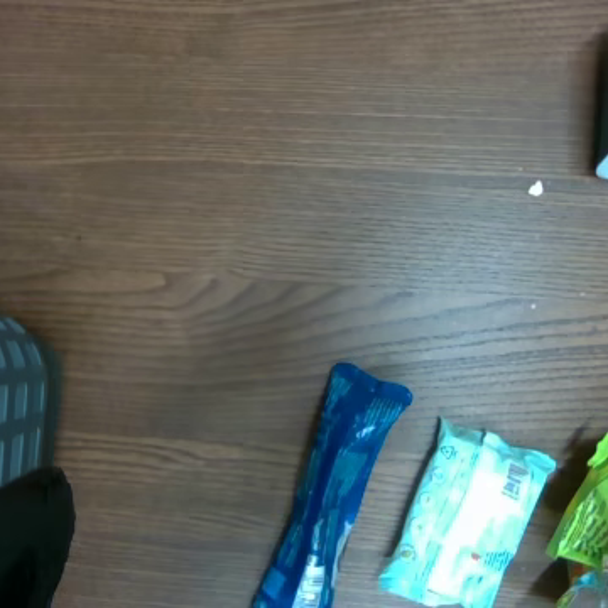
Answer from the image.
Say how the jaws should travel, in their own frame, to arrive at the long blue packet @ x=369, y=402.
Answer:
right: 1.0 centimeters, down: 15.3 centimeters, forward: 23.9 centimeters
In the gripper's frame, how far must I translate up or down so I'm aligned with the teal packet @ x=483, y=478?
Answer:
down: 19.9 centimeters
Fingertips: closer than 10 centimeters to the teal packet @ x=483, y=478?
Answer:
no
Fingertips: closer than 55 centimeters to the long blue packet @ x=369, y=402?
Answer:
yes
